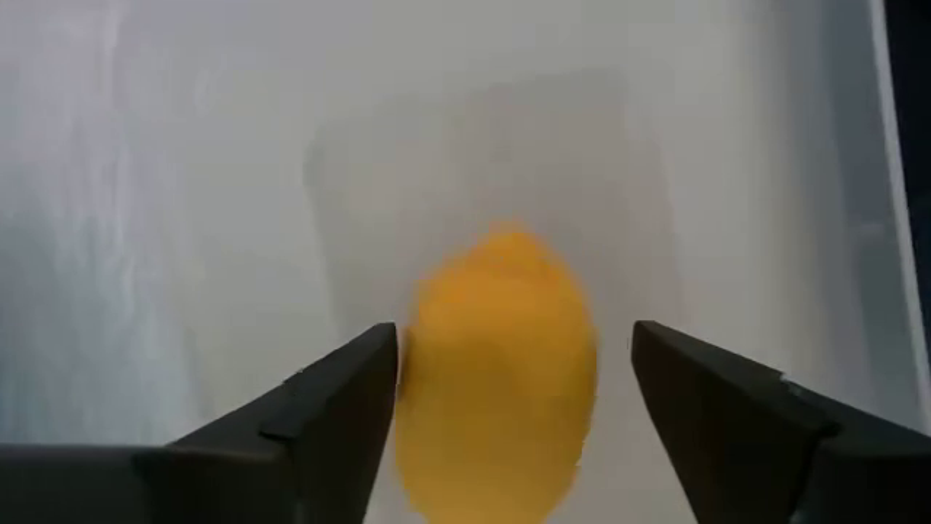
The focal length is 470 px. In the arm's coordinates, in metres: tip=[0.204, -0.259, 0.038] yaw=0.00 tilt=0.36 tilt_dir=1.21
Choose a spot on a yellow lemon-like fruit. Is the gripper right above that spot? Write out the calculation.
Yellow lemon-like fruit: pixel (496, 393)
Where the gripper would land: (513, 349)
Gap right in the image ≈ -0.005 m
Gap up in the image ≈ -0.008 m
Image right, in the arm's axes = (cos(yaw), sin(yaw)) = (cos(0.00), sin(0.00)) = (1.000, 0.000)
Image up, in the arm's axes = (-sin(yaw), cos(yaw)) = (0.000, 1.000)
Move = gap right × image right + gap up × image up = -0.005 × (1.000, 0.000) + (-0.008) × (0.000, 1.000) = (-0.005, -0.008) m
Target = tip + move = (0.204, -0.259) + (-0.005, -0.008) = (0.199, -0.267) m
Length of the move = √((-0.005)² + (-0.008)²) = 0.009 m
Lined up (within 0.02 m)? 0.009 < 0.02, so yes
